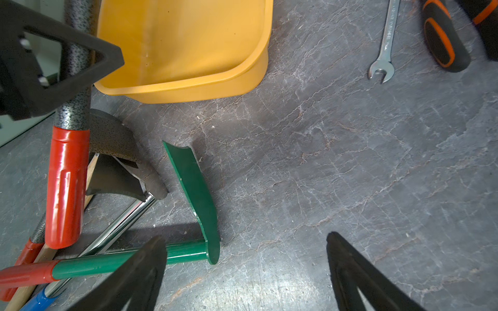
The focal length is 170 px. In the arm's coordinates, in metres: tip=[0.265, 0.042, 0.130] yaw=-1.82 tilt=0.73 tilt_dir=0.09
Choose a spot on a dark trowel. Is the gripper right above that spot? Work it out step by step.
Dark trowel: pixel (116, 150)
Spot straight below the gripper: (275, 218)
Error right in the image: about -0.201 m
Error up in the image: about 0.078 m
Image right, in the arm's axes = (cos(yaw), sin(yaw)) = (cos(-1.82), sin(-1.82)) = (-0.247, -0.969)
Image up, in the arm's axes = (-sin(yaw), cos(yaw)) = (0.969, -0.247)
Move = error right * image right + error up * image up = -0.201 * (-0.247, -0.969) + 0.078 * (0.969, -0.247) = (0.125, 0.176) m
Target = tip + move = (0.265, 0.042) + (0.125, 0.176) = (0.390, 0.218) m
Distance to move = sqrt(0.125^2 + 0.176^2) = 0.216 m
Lined up (within 0.02 m)? 0.216 >= 0.02, so no
